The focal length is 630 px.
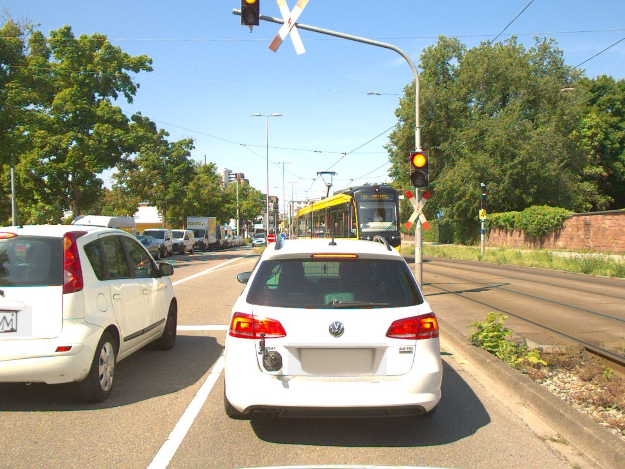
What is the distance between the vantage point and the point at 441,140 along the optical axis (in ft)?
200

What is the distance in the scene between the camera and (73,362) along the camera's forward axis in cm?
526

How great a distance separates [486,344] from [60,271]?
492 centimetres

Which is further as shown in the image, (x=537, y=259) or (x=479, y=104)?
(x=479, y=104)

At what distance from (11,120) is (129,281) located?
20.9 m

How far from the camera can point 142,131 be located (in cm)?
3331

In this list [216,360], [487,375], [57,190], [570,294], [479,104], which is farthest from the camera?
[479,104]

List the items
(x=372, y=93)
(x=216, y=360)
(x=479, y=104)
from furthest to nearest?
(x=479, y=104), (x=372, y=93), (x=216, y=360)

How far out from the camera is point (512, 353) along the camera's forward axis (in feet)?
22.5

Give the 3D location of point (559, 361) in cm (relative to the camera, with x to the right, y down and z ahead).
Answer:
(289, 141, 734)

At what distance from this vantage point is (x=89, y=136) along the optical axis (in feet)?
122

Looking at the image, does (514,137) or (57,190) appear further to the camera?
(514,137)

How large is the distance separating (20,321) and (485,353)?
16.1 ft

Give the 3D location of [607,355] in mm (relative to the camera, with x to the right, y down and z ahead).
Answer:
(3436, 1341, 7311)

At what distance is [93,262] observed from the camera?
5.66 metres

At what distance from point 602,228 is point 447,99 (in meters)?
26.2

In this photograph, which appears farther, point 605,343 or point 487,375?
point 605,343

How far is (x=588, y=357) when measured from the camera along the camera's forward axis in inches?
283

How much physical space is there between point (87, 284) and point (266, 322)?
5.31 ft

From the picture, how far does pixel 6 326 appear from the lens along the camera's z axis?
5298 millimetres

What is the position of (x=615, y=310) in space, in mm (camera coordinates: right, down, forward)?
(5106, 1229, 10583)

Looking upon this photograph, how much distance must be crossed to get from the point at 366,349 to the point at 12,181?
28951 millimetres

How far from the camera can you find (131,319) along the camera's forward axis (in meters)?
6.29
